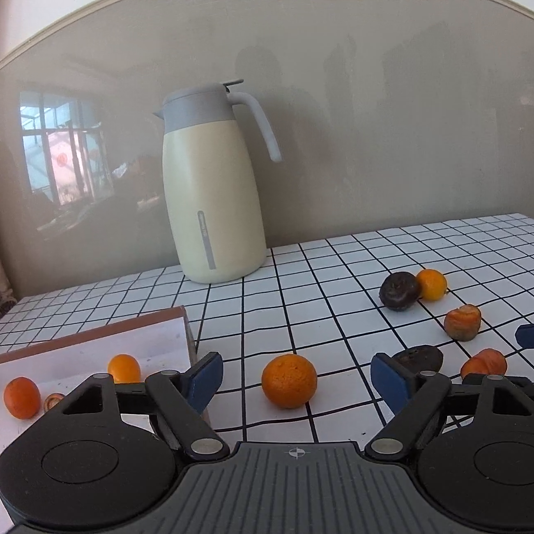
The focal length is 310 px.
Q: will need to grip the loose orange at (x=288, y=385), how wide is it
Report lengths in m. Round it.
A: 0.04 metres.
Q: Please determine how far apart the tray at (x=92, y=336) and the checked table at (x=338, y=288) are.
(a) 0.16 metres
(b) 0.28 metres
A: (b) 0.28 metres
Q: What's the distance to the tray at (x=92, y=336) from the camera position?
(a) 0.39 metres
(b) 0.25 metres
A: (b) 0.25 metres
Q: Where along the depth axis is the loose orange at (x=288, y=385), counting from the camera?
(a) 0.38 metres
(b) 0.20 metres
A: (b) 0.20 metres
